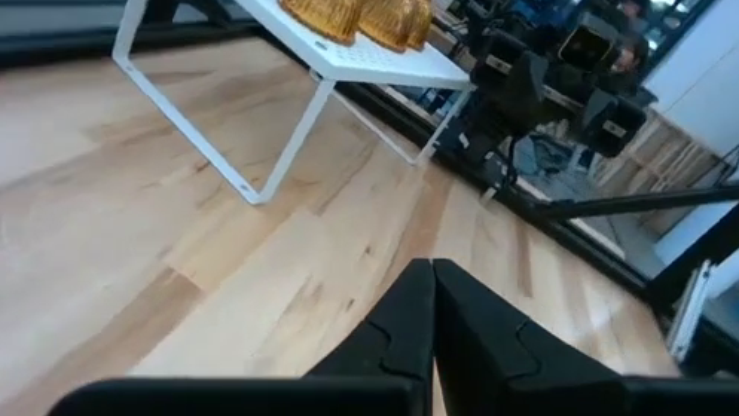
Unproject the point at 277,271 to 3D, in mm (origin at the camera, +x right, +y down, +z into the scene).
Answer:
(-69, 48, 370)

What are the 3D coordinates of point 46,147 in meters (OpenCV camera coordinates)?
(-0.223, -0.042, 0.338)

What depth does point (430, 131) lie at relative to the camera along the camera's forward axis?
0.757m

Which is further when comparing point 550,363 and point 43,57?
point 43,57

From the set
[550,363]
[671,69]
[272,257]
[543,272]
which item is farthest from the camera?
[671,69]

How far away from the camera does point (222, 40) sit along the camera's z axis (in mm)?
660

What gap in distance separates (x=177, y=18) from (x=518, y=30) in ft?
1.410

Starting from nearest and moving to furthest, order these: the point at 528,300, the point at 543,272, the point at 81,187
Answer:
the point at 81,187
the point at 528,300
the point at 543,272

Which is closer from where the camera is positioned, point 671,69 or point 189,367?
point 189,367

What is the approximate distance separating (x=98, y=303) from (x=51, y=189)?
95mm

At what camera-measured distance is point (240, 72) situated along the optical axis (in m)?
0.612

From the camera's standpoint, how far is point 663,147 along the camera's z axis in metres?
3.581

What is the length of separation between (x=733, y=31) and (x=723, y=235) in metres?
3.445

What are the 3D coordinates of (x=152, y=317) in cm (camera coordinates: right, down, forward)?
(-12.4, 6.3, 28.2)

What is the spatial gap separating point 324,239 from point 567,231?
503 mm

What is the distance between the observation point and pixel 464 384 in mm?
77

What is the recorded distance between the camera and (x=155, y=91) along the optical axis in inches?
18.28

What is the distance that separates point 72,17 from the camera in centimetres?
212.6

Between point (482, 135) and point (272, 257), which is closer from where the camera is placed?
point (272, 257)

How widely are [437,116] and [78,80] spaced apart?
53.3cm

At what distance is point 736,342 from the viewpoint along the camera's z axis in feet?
2.464

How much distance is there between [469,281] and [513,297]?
1.533 feet

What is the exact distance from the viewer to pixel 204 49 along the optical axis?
607 mm
